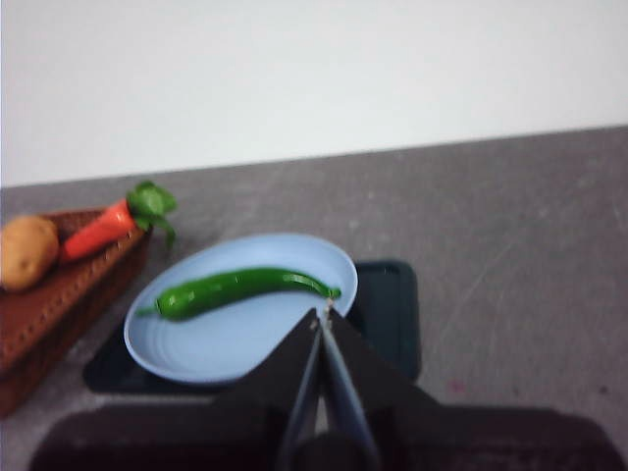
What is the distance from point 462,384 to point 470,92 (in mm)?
518

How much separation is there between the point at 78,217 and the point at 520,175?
0.551m

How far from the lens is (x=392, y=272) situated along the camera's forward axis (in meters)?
0.425

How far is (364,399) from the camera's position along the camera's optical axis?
0.081 m

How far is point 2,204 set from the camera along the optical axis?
806mm

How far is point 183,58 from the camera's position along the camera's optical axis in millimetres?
726

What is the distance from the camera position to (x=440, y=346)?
1.100 ft

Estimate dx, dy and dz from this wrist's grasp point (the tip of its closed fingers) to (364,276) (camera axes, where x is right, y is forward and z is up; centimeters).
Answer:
(4.2, 29.5, -1.5)

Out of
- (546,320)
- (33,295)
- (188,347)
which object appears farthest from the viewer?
(33,295)

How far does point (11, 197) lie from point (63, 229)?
0.418 meters

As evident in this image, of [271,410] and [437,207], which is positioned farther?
[437,207]

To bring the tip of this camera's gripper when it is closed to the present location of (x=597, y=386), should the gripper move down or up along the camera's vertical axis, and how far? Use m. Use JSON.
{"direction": "down", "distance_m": 0.071}

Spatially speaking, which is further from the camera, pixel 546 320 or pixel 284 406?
pixel 546 320

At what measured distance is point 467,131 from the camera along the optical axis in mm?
715

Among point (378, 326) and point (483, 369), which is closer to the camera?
point (483, 369)

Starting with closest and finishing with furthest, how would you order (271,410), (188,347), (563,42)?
(271,410) < (188,347) < (563,42)

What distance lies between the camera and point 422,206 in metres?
0.544

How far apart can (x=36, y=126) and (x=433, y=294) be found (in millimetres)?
800

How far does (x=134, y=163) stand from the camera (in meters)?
0.829

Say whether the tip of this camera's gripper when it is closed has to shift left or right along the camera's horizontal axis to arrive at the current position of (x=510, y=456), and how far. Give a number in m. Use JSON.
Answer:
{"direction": "right", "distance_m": 0.023}

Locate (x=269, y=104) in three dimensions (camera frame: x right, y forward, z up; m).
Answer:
(-0.088, 0.740, 0.217)

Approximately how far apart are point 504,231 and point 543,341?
6.45 inches

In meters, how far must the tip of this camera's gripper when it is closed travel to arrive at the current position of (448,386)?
0.205

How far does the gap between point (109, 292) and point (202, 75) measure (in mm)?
434

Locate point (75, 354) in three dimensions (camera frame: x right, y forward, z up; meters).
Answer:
(-0.220, 0.397, -0.108)

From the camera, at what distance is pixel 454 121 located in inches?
27.95

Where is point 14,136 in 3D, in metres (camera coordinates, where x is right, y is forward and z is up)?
(-0.581, 0.838, 0.184)
